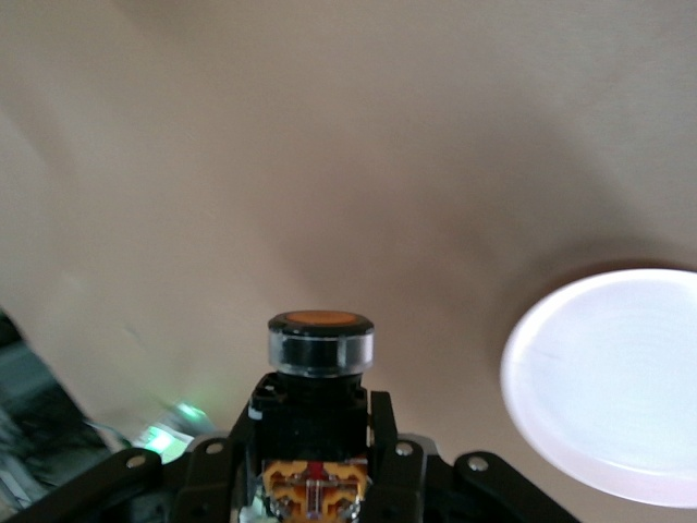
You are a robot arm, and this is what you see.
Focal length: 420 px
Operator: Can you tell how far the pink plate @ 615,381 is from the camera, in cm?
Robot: I'd estimate 31.0 centimeters.
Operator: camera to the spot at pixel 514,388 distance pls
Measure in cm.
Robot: That's 33.7 centimeters.
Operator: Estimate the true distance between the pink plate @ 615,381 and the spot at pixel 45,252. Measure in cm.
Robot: approx 69.9 centimeters
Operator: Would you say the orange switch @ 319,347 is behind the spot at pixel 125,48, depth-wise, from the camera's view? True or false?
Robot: false
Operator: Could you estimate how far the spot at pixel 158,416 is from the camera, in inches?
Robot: Depth: 23.5 inches.
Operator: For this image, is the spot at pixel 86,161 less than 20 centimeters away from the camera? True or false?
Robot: false
